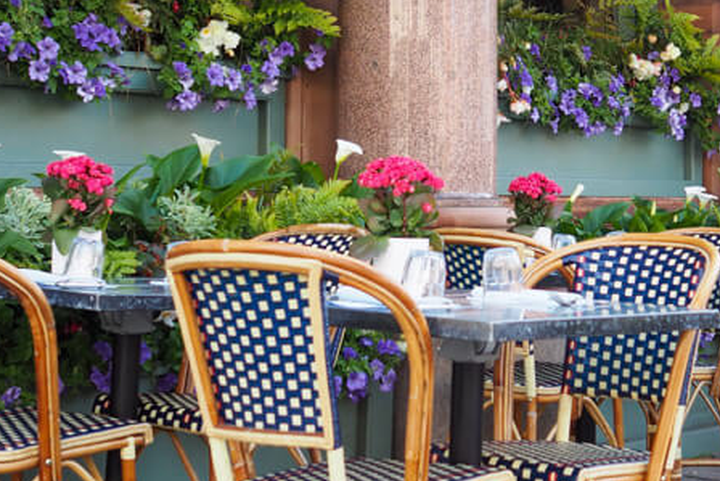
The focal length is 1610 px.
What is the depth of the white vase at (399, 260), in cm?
431.2
